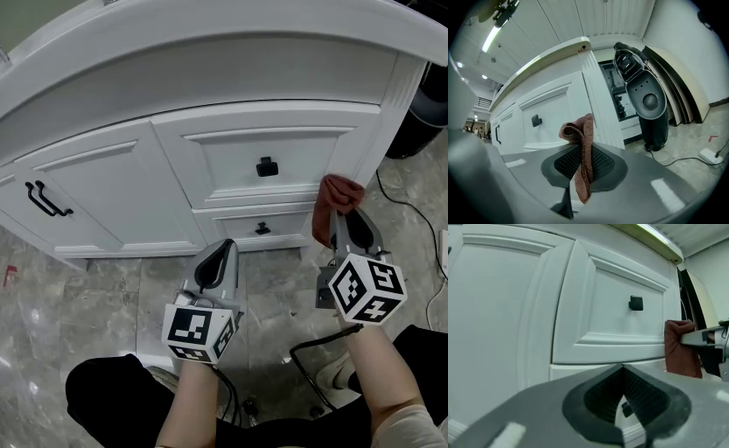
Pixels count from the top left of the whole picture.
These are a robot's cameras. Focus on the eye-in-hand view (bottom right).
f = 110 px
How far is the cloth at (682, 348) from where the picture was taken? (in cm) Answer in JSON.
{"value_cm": 17.2}
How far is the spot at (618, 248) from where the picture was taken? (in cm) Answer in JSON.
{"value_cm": 17.9}
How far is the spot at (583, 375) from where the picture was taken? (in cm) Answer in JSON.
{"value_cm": 9.5}
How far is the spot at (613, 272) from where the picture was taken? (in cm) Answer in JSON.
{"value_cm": 17.9}
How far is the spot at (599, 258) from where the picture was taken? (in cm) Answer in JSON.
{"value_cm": 16.4}
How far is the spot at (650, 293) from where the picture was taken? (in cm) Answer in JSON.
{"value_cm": 20.6}
